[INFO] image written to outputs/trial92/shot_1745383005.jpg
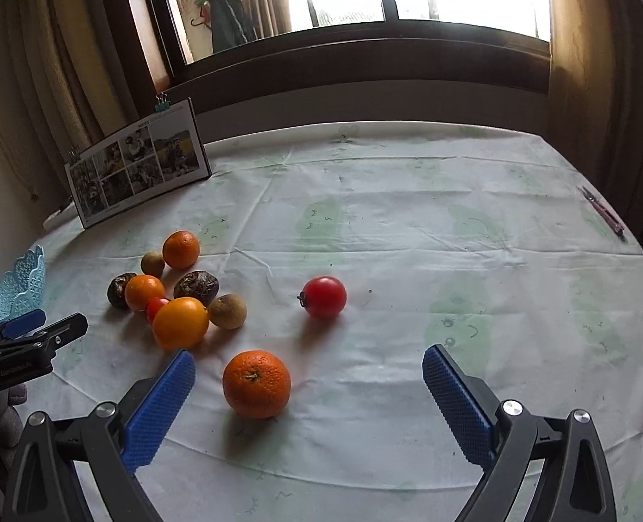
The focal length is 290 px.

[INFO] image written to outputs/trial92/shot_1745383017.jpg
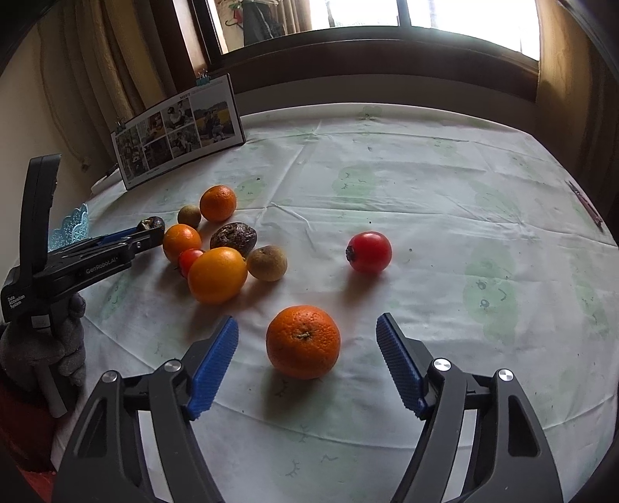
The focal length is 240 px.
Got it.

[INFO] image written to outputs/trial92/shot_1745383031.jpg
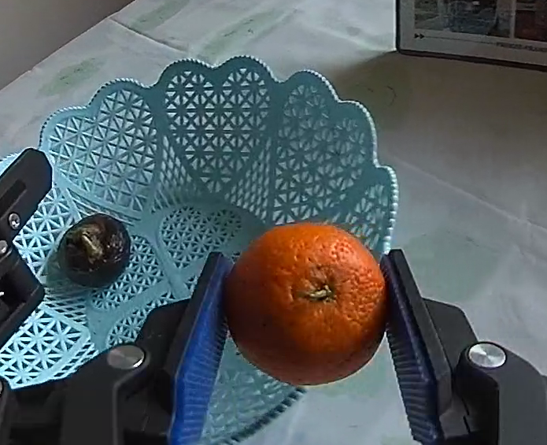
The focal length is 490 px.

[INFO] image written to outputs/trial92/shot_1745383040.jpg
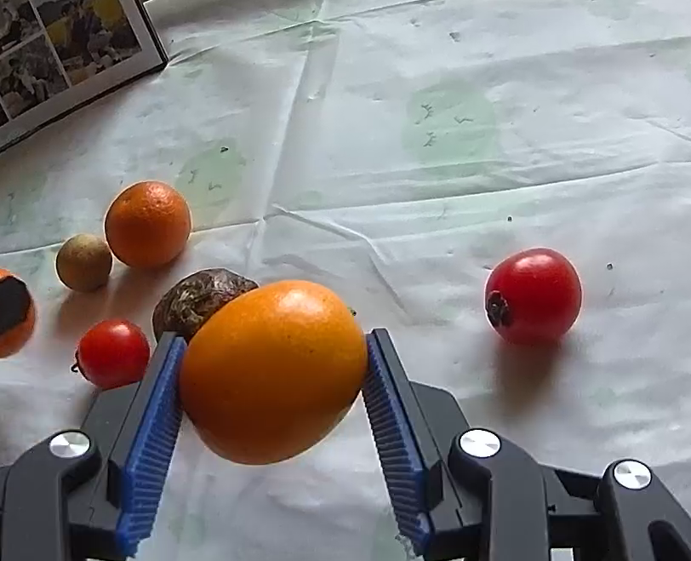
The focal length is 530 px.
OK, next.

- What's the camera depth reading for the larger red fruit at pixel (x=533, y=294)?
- 138 millimeters
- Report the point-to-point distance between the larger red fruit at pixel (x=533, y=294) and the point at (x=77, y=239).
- 189 millimeters
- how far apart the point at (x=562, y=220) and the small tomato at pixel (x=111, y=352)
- 166 millimeters
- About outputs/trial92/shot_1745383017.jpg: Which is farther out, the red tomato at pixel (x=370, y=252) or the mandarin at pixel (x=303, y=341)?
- the red tomato
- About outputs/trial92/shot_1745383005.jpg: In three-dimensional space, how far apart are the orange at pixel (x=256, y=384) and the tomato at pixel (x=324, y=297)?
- 70 millimeters
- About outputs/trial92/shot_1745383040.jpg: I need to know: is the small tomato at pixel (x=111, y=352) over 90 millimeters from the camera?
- yep
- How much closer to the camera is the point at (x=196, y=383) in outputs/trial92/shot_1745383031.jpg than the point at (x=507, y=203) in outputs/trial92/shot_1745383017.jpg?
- 91 millimeters
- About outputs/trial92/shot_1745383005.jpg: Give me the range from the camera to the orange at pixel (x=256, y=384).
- 131 millimeters
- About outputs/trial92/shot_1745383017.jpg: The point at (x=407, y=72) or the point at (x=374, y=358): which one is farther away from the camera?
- the point at (x=407, y=72)
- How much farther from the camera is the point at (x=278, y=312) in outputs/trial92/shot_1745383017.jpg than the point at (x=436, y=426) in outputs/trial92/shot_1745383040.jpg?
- 61 millimeters
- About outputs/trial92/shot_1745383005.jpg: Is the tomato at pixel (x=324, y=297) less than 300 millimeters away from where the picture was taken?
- yep
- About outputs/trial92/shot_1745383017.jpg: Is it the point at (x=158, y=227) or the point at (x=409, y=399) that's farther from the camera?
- the point at (x=158, y=227)
